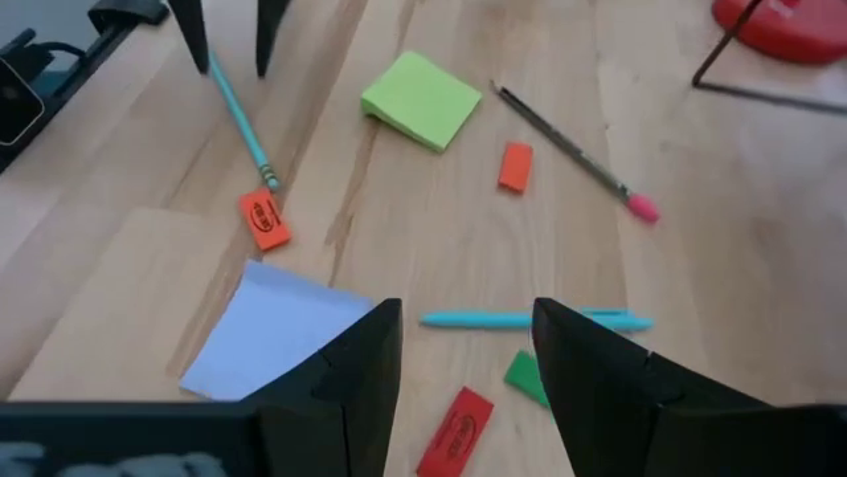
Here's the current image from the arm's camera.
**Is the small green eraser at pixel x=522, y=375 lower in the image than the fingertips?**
Yes.

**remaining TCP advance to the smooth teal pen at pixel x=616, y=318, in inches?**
5.4 in ahead.

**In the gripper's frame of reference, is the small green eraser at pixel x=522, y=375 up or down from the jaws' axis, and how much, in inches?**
The up/down offset of the small green eraser at pixel x=522, y=375 from the tool axis, in the gripper frame, is 4.0 in down.

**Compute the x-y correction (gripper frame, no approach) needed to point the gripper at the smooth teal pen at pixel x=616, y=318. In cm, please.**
Aligning the claw with the smooth teal pen at pixel x=616, y=318 in the gripper's own frame takes 10.8 cm right and 8.3 cm down.

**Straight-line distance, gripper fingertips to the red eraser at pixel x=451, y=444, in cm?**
The red eraser at pixel x=451, y=444 is 14.0 cm away.

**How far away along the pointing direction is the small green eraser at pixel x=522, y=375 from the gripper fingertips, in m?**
The small green eraser at pixel x=522, y=375 is 0.104 m ahead.

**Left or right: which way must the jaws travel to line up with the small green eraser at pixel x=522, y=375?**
Looks like right.

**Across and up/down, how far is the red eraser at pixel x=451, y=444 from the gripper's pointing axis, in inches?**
The in-plane displacement from the gripper axis to the red eraser at pixel x=451, y=444 amounts to 0.1 in right and 4.7 in down.

